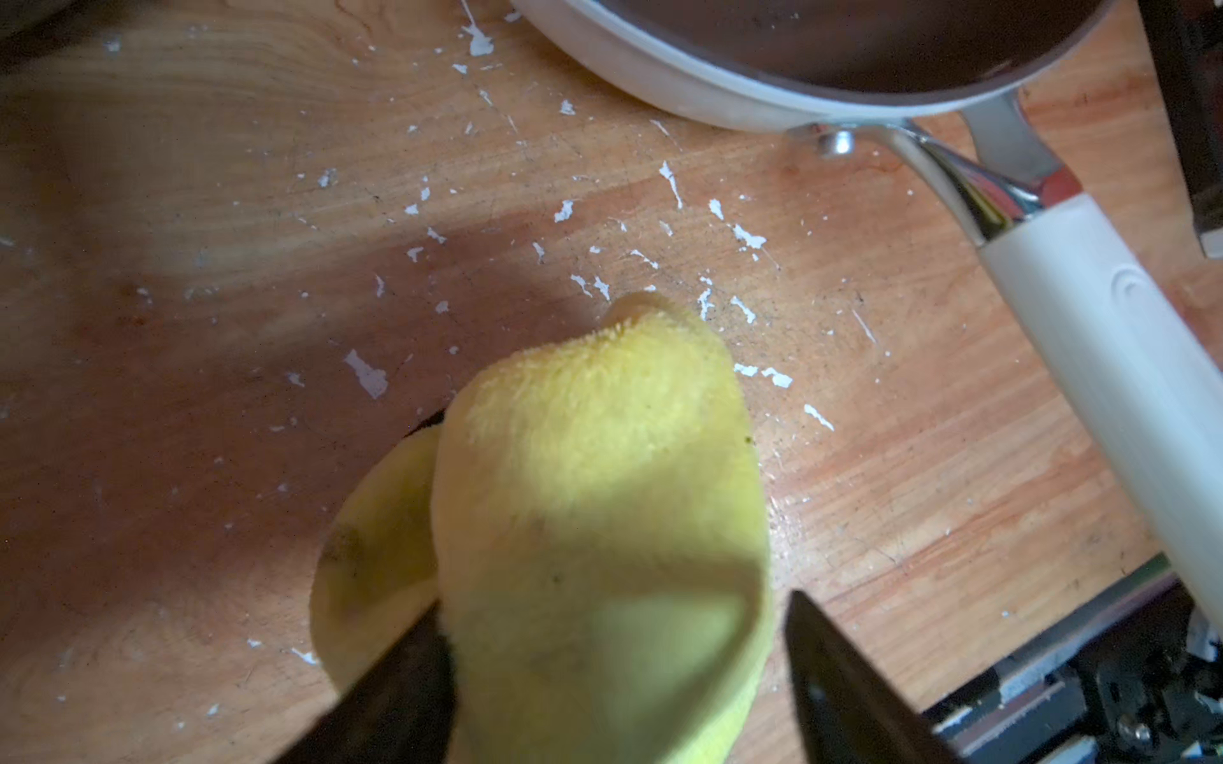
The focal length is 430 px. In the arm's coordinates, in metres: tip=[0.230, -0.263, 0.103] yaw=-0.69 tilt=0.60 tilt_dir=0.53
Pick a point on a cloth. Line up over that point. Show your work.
Cloth: at (596, 495)
Spot straight below the gripper: (570, 516)
Error right in the picture ≈ -0.008 m (measured in the arm's xy plane; from this camera angle, the point appears right of the landing spot)
Error up in the picture ≈ 0.027 m
Picture right, in the arm's axes = (cos(yaw), sin(yaw)) = (cos(-0.69), sin(-0.69)) = (0.771, -0.637)
Picture up, in the arm's axes = (-sin(yaw), cos(yaw)) = (0.637, 0.771)
Move = error right * picture right + error up * picture up = -0.008 * (0.771, -0.637) + 0.027 * (0.637, 0.771) = (0.011, 0.026) m
Target = tip + move = (0.230, -0.263) + (0.011, 0.026) = (0.241, -0.237) m
Length of the move = sqrt(0.011^2 + 0.026^2) = 0.028 m
Lined up before the move (within 0.02 m)? 0.028 >= 0.02, so no
